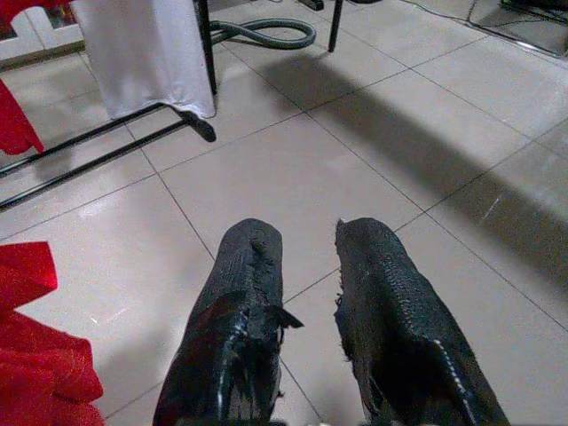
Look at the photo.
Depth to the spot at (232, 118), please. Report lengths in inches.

Looking through the camera, the spot at (232, 118) is about 43.6 in away.

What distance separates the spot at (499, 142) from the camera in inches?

From the lens, the spot at (499, 142) is about 40.3 in away.

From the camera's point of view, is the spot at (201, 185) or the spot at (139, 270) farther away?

Between the spot at (139, 270) and the spot at (201, 185), the more distant from the lens is the spot at (201, 185).

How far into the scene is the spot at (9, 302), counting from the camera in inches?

The depth of the spot at (9, 302) is 12.3 in.

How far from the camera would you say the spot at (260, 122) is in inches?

Seen from the camera, the spot at (260, 122) lies at a depth of 43.0 in.

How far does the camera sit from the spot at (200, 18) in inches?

The z-distance from the camera to the spot at (200, 18) is 37.5 in.

